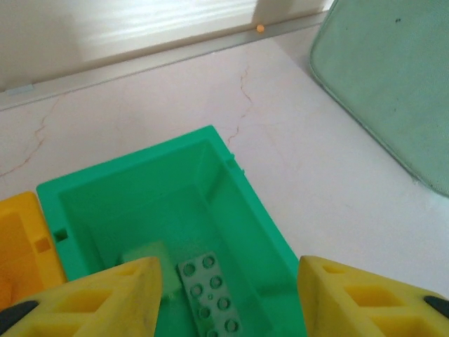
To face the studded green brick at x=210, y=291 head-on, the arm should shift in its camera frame down.
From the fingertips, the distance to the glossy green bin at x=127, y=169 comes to 112 mm.
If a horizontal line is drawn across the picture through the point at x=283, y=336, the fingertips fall above it.
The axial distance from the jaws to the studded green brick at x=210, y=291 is 86 mm.
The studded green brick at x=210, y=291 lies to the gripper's left.
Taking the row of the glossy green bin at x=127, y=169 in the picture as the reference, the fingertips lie below it.
